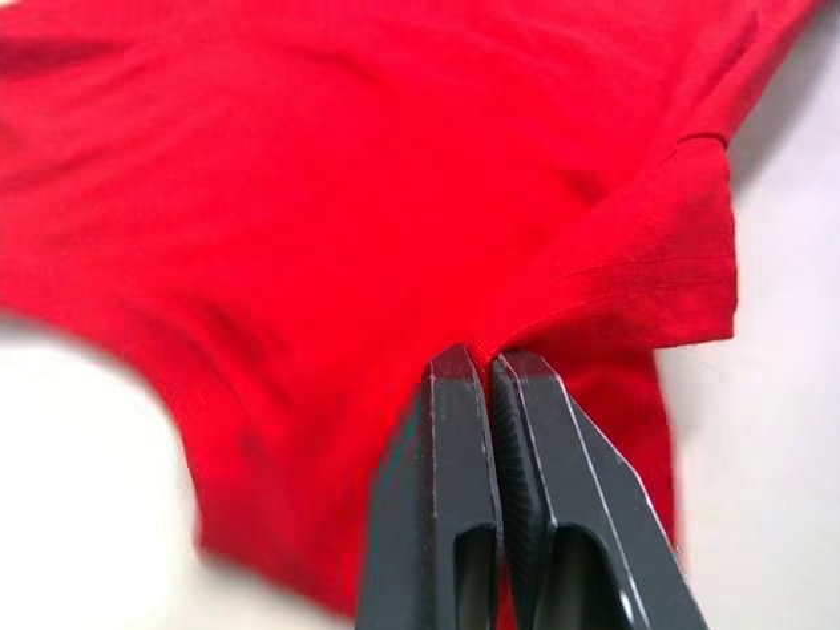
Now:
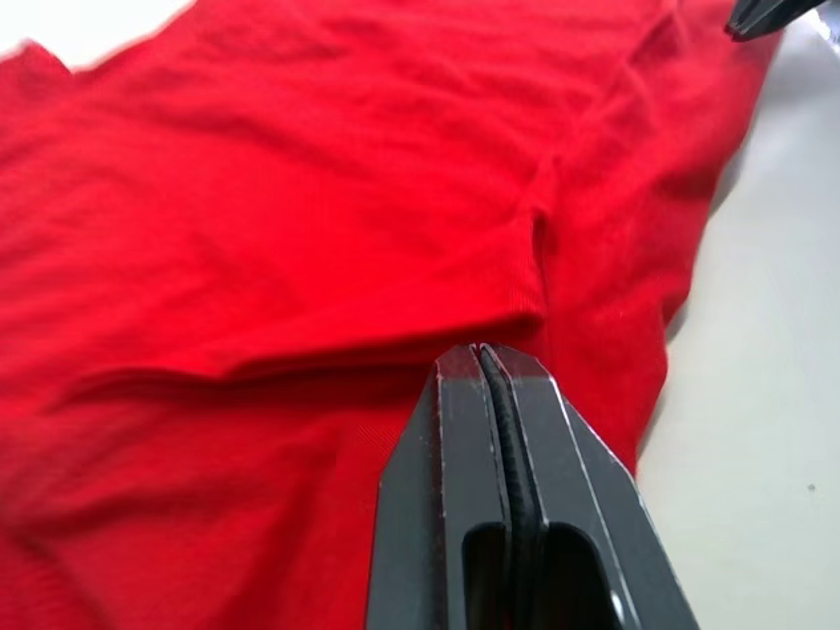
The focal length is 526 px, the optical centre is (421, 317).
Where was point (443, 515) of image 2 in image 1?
on the gripper
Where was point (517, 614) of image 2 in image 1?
on the gripper
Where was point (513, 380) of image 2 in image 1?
on the gripper
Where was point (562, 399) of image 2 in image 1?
on the gripper
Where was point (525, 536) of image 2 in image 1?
on the gripper
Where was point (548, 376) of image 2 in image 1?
on the gripper
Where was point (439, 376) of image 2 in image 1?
on the gripper
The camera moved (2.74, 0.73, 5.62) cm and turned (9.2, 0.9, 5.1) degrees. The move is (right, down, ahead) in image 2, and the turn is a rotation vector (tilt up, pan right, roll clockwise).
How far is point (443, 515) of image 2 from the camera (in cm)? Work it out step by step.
In image 1: it moves with the camera, so can't triangulate
Estimated depth ≈ 5.6 cm
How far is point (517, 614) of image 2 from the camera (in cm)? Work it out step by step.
In image 1: it moves with the camera, so can't triangulate
Estimated depth ≈ 6.3 cm
